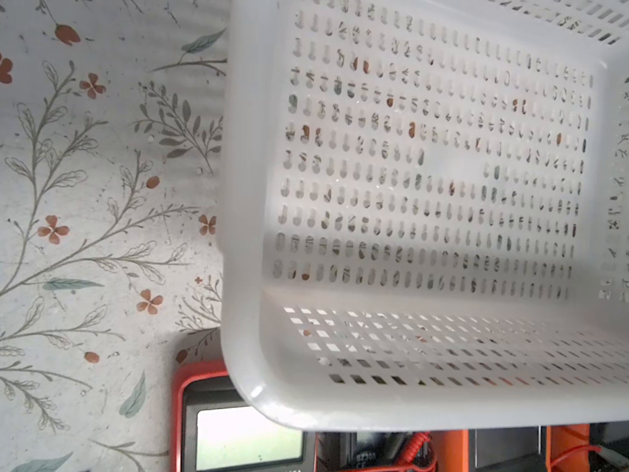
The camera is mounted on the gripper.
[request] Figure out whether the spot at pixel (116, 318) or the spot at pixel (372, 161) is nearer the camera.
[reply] the spot at pixel (116, 318)
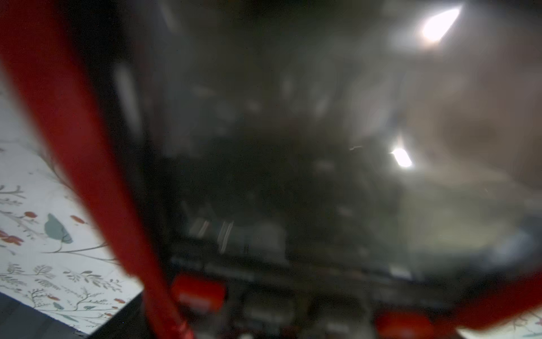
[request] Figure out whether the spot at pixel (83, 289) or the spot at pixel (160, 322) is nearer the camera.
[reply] the spot at pixel (160, 322)
